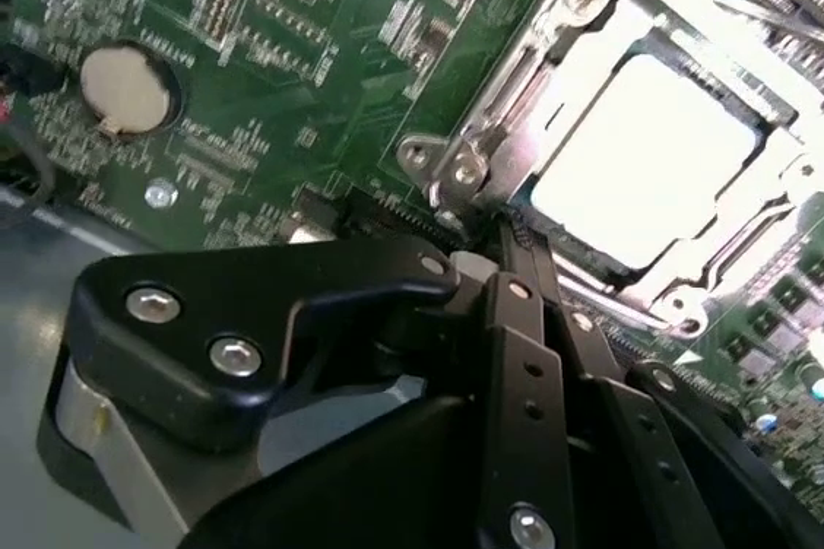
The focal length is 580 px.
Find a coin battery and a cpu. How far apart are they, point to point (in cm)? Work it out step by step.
Coin battery: pixel (130, 88), depth ≈ 13.6 cm
Cpu: pixel (652, 154), depth ≈ 13.9 cm
Gap across the image ≈ 12.5 cm
Depth gap = 13.9 - 13.6 = 0.3 cm
Straight-line distance = √(gap across the image² + depth gap²) = √(12.5² + 0.3²) = 12.5 cm
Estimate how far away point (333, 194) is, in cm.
15.4
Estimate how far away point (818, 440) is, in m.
0.196
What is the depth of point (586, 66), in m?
0.129
